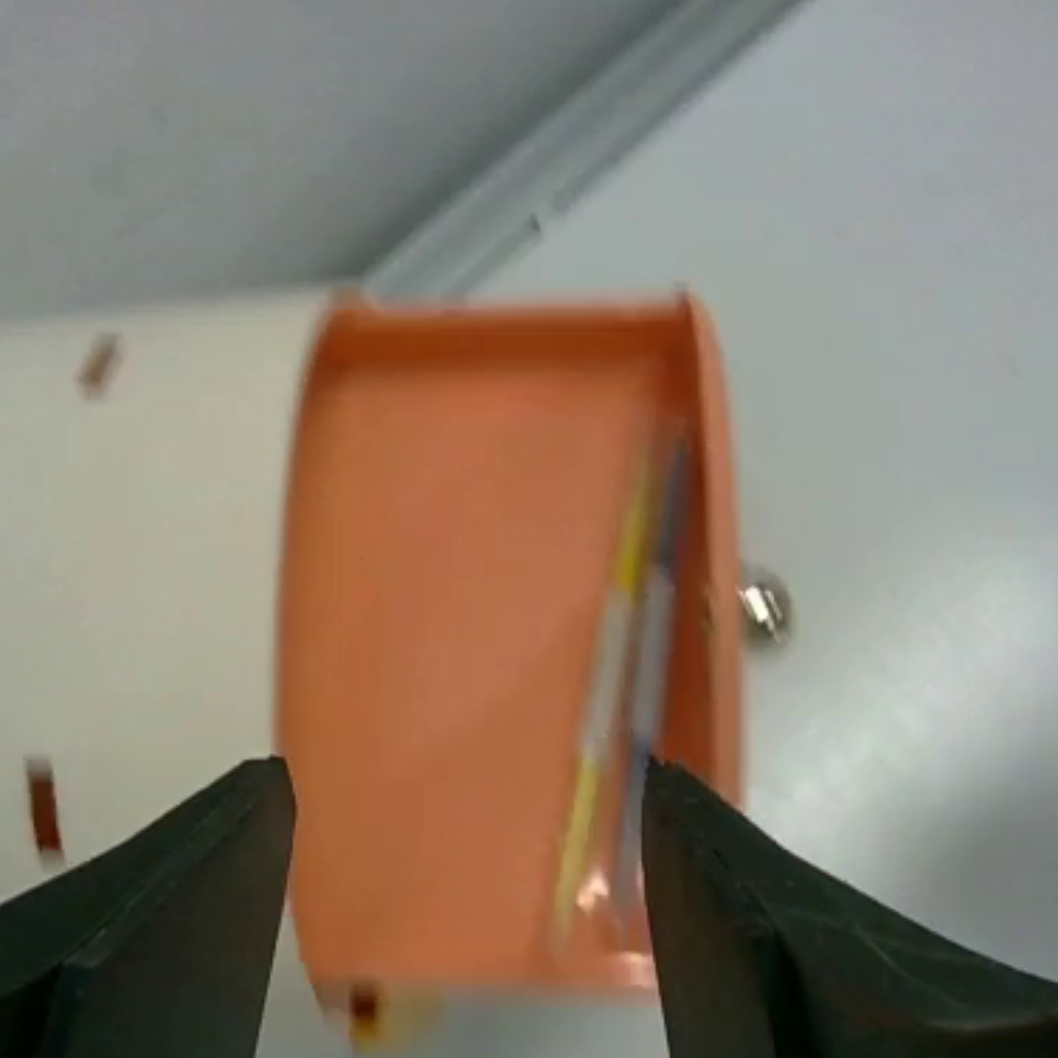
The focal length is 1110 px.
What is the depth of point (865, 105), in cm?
55.8
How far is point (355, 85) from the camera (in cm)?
50.5
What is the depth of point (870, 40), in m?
0.569
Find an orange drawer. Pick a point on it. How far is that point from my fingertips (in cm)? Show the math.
Where the fingertips would meet: at (455, 786), depth ≈ 14.9 cm
Orange drawer: at (443, 651), depth ≈ 31.1 cm
Ahead = object depth − fingertip depth = 31.1 − 14.9 = 16.2 cm
Right of the fingertips ≈ -1.1 cm
Down from the fingertips ≈ -1.8 cm
Total distance = √(ahead² + right² + down²) = √(16.2² + (-1.1)² + (-1.8)²) = 16.3 cm
